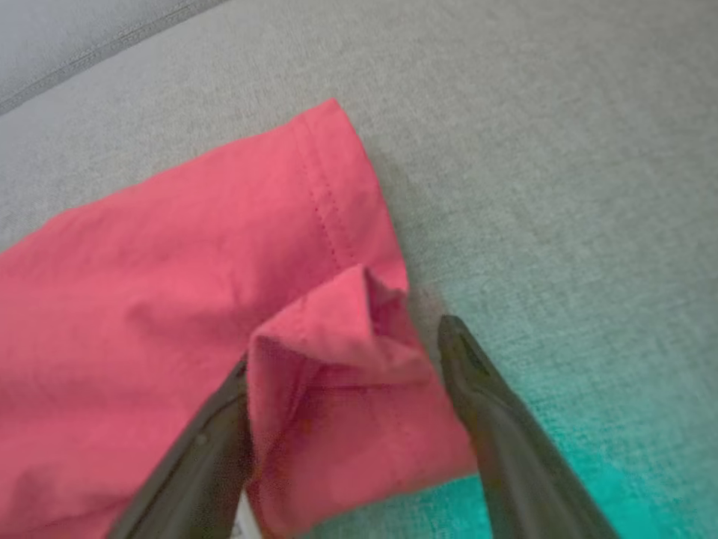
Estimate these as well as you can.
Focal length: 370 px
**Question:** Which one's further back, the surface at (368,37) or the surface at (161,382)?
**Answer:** the surface at (368,37)

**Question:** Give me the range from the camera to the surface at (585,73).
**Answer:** 5.3 inches

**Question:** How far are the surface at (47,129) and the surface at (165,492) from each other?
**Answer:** 9.7 inches

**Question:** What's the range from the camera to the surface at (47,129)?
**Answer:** 8.4 inches

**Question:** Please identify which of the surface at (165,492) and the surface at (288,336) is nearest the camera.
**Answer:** the surface at (165,492)

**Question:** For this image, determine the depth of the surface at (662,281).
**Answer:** 3.7 inches

